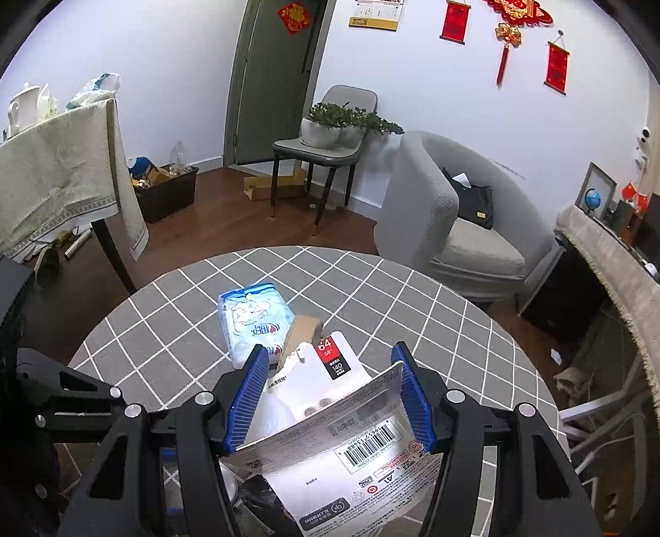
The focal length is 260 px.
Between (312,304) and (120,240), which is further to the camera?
(120,240)

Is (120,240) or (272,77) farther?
(272,77)

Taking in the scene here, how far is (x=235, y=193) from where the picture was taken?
1.667 meters

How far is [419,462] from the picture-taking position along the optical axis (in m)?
0.093

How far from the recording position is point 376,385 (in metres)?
0.094

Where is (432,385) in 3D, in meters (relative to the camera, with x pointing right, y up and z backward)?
(0.037, -0.041, -0.080)

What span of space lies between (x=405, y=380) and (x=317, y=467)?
0.060 m

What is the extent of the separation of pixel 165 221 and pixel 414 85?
5.339 ft

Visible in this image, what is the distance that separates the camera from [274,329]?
0.184 meters

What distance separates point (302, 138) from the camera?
1299 mm

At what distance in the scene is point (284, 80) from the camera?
6.487ft

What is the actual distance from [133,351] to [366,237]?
4.517 feet

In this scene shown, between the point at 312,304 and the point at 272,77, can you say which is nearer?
the point at 312,304

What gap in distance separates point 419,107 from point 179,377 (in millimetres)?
1579

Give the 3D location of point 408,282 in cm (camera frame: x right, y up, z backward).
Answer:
(9.3, -1.7, -29.8)

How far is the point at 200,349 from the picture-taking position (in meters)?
0.179

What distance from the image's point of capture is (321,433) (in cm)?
9.2
